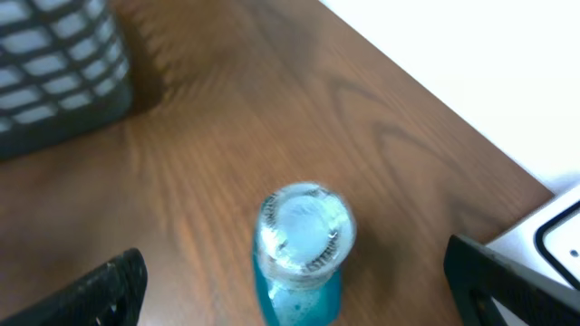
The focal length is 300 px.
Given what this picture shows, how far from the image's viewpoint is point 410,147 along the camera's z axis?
32.9cm

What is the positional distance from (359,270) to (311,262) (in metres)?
0.186

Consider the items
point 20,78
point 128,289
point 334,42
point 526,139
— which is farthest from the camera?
point 334,42

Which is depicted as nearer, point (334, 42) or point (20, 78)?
point (20, 78)

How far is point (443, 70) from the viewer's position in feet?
1.152

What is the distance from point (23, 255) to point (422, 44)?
0.464 metres

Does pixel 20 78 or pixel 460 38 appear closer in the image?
pixel 20 78

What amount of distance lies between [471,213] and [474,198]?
0.71 inches

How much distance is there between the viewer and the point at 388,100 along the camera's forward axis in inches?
14.37

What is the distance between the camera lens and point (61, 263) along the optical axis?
246 mm

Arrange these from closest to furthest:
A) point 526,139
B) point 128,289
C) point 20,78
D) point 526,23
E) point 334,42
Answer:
1. point 128,289
2. point 20,78
3. point 526,23
4. point 526,139
5. point 334,42

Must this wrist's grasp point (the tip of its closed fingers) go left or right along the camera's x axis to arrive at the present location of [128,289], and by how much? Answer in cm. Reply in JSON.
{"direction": "left", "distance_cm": 4.3}

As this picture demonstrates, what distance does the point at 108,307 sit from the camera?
0.072 m

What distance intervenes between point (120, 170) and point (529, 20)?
41.0cm

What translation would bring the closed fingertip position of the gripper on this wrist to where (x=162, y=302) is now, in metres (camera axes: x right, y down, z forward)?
(-0.100, 0.079, 0.140)

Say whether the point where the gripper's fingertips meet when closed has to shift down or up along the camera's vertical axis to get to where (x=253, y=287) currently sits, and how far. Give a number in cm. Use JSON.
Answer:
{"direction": "down", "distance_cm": 7.0}

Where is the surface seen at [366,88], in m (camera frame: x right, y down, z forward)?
(0.101, -0.093, 0.373)

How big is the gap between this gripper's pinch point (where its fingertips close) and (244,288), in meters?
0.169

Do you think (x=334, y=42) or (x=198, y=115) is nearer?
(x=198, y=115)

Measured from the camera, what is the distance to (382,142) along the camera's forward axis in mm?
331

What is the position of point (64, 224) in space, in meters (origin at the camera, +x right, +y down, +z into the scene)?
(-0.201, 0.056, 0.263)

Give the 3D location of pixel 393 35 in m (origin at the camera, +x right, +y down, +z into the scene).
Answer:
(0.142, -0.168, 0.389)

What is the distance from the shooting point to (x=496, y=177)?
0.315 meters

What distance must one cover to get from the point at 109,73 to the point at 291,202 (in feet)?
0.854

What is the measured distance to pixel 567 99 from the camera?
26.4 centimetres

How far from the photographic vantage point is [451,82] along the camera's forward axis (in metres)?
0.349

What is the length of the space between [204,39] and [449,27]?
30.6cm
